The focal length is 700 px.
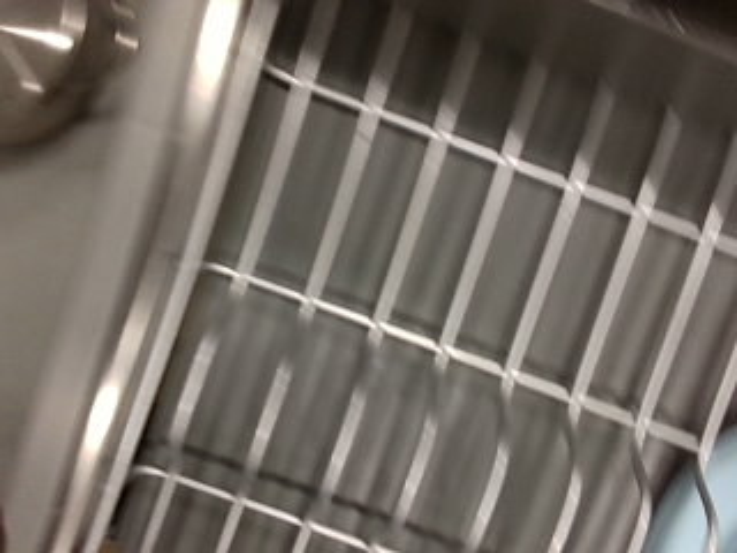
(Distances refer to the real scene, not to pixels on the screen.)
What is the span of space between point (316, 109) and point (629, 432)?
0.673 ft

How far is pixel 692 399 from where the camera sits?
327mm

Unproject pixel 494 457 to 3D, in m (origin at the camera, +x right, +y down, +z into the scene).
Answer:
(0.053, 0.085, 0.329)

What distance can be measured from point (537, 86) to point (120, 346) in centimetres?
20.2

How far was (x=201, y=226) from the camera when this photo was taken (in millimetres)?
270

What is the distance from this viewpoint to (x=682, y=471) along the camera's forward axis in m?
0.327

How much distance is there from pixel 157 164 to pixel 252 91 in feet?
0.217

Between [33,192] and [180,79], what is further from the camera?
[33,192]

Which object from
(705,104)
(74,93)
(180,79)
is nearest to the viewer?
(180,79)

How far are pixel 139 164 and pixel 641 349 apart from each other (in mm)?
230

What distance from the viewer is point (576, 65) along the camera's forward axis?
0.289 metres

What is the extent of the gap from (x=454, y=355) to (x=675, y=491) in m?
0.119

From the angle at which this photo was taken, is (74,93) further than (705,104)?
Yes

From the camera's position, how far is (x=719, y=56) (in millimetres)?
224

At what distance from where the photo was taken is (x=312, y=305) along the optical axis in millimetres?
310

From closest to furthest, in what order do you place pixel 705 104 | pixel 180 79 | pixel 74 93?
pixel 180 79, pixel 705 104, pixel 74 93

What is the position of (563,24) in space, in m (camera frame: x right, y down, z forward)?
(0.063, -0.087, 0.246)

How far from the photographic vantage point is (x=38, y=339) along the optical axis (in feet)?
1.114

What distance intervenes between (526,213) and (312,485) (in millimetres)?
159

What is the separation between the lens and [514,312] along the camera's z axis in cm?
32.0

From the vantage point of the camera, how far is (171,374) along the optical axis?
321 millimetres

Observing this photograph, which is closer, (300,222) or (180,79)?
(180,79)

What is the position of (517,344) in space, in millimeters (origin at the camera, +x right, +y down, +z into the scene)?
(62, 31, 319)
